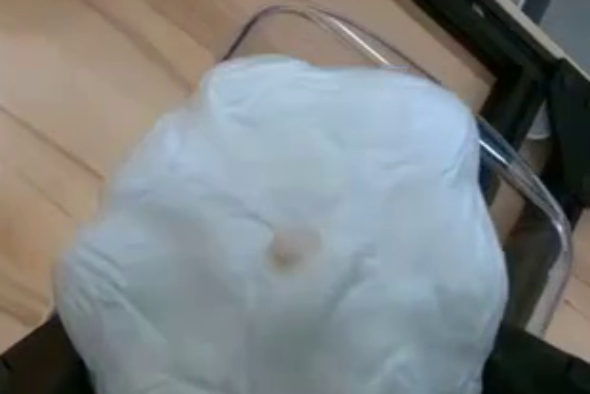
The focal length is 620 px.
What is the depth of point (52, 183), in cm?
26.9
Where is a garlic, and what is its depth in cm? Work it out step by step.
Position in the image: (284, 284)
Edges: (55, 299), (506, 278)
Apparent size = √((506 − 55)² + (299 − 278)²) = 451 px
Actual size ≈ 5.4 cm
Distance = focal length × actual size ÷ apparent size = 620 × 5.4 ÷ 451 = 7.4 cm
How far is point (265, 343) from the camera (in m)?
0.069
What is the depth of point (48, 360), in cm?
7.2
